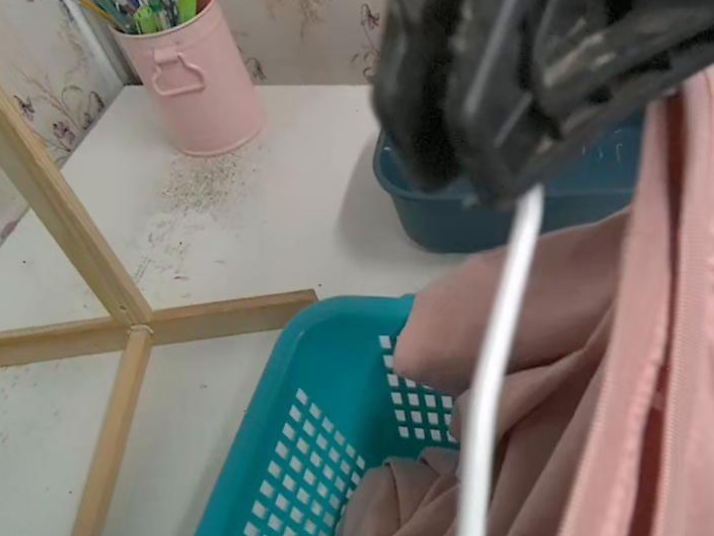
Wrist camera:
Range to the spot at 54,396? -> Approximately 561 mm.
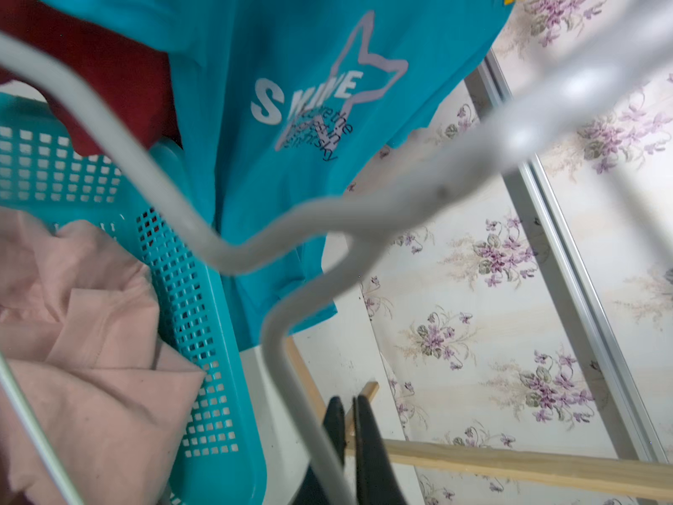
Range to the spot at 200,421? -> Approximately 290 mm.
